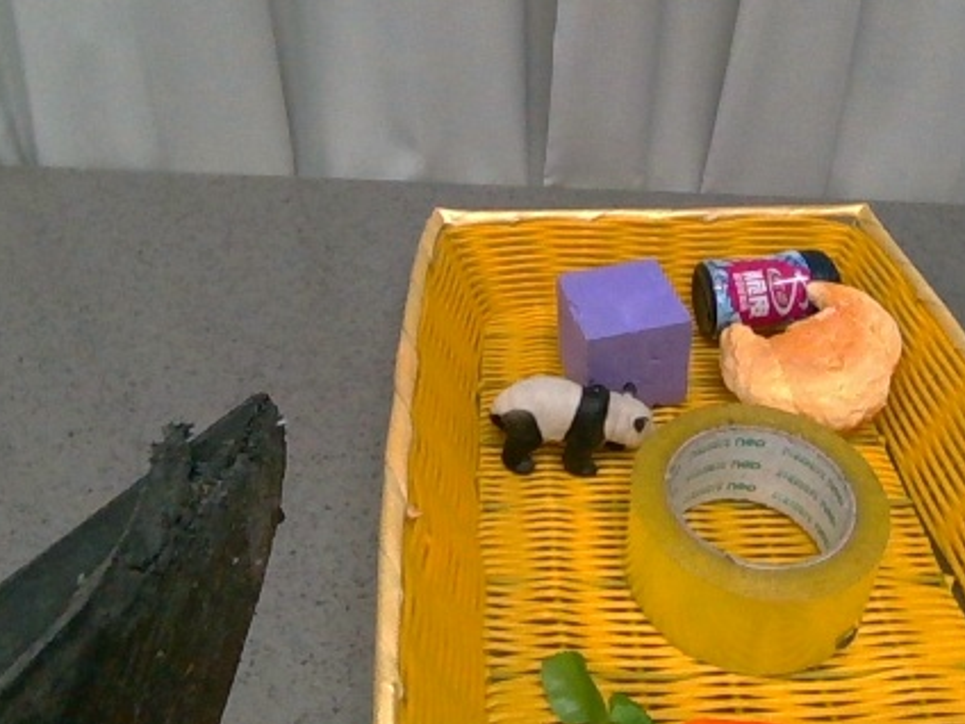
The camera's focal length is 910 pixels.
In the direction the gripper is pointing, how far off is the tape at pixel (736, 613)? -> 15.6 centimeters
The gripper should point straight at the tape at pixel (736, 613). How far must it move in each in-plane direction? -> right: 5.4 centimeters, then down: 22.5 centimeters
am i left of the panda toy at pixel (542, 408)
(yes/no) -> no
tcp to the panda toy at pixel (542, 408) along the approach axis, how far -> 26.7 centimeters
